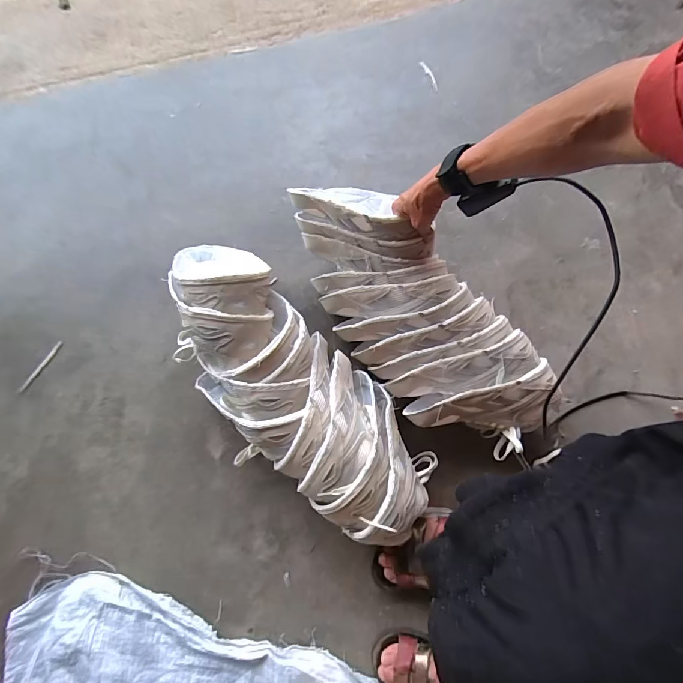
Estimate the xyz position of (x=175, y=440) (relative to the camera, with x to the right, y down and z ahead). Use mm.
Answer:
(-300, 178, 681)

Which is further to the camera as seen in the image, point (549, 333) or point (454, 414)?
point (549, 333)

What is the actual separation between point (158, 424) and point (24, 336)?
331 millimetres

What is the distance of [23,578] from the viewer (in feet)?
2.034

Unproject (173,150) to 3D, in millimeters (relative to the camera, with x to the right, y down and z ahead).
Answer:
(-378, -429, 846)

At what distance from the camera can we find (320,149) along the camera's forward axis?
2.785ft

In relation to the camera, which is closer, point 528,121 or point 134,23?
point 528,121

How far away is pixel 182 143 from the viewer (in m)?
0.852

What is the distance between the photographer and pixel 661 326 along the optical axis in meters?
0.740

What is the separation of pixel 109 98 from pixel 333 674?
1230 millimetres

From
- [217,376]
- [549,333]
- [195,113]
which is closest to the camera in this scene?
[217,376]

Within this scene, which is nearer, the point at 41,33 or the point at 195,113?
the point at 195,113

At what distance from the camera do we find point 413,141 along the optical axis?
859 mm

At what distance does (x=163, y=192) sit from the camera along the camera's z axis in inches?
32.51

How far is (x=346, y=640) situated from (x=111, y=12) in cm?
151.3

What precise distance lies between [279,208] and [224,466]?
539 mm

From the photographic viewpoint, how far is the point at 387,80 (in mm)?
895

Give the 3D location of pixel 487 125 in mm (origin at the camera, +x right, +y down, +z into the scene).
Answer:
(329, -488, 852)

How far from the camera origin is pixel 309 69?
91.5cm

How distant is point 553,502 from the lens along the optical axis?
27.4 centimetres

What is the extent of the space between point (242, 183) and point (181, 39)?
0.465 m

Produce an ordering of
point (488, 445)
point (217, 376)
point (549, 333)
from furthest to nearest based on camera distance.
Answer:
point (549, 333) > point (488, 445) > point (217, 376)

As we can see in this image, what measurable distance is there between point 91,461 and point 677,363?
43.42 inches
